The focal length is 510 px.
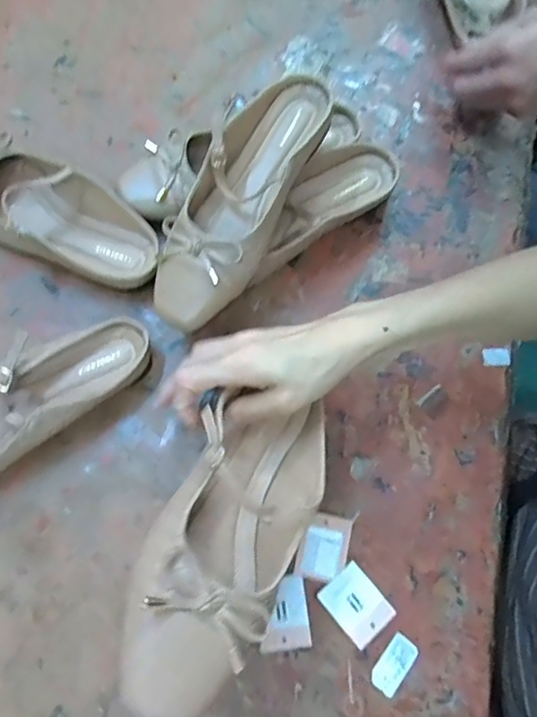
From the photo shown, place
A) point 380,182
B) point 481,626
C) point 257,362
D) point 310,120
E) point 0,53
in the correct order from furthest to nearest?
point 0,53
point 380,182
point 310,120
point 481,626
point 257,362

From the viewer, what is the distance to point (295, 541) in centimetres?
32.2

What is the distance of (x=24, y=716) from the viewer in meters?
0.37

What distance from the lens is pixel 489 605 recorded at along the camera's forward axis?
1.293ft

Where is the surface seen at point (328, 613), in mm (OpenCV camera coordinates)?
(47, 198, 392)

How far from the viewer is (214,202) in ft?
1.48

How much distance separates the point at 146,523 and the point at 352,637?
7.25 inches

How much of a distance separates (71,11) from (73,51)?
60 millimetres

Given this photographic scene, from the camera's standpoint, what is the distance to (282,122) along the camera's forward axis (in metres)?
0.46

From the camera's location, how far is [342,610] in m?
0.39

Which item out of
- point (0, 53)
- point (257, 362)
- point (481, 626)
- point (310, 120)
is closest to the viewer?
point (257, 362)

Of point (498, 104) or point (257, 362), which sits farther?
point (498, 104)

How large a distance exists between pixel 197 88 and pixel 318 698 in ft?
1.95

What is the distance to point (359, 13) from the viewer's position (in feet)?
1.97

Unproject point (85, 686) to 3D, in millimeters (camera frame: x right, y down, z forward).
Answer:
(-136, 244, 376)

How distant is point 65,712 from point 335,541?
9.24 inches

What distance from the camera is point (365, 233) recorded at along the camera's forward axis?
50.1 centimetres

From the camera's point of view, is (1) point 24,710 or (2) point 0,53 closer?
(1) point 24,710

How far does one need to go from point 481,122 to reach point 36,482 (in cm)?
57.1

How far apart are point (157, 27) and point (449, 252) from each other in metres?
0.43

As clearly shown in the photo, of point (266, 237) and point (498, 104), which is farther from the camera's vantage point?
point (498, 104)

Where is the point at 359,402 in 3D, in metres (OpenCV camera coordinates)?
(0.081, 0.039, 0.449)

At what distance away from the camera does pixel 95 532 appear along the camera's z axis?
1.346ft
